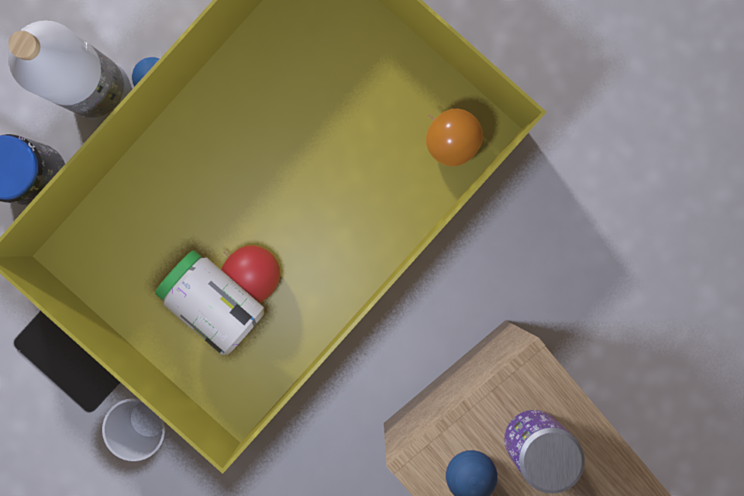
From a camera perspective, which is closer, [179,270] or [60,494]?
[179,270]

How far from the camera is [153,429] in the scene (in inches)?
55.01

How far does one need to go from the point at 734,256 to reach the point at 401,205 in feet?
1.55

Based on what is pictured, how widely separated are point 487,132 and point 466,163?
0.05m

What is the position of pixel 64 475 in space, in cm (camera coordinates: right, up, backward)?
(-43.2, -32.0, -140.1)

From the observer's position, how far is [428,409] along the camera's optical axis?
1.24 m

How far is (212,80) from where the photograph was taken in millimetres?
1400

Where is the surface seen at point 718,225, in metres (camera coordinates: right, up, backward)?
(0.487, 0.031, -1.402)

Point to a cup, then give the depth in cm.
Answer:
(132, 430), 139.0 cm

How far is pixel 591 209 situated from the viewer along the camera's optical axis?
1.40 metres

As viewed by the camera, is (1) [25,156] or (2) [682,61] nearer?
(1) [25,156]

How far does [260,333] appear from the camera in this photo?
1399 millimetres

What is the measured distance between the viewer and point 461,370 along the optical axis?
4.277 feet

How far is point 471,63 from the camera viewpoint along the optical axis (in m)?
1.30

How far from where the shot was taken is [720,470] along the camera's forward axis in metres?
1.40

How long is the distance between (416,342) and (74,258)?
19.49 inches

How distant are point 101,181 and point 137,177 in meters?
0.05

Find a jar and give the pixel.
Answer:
(209, 302)
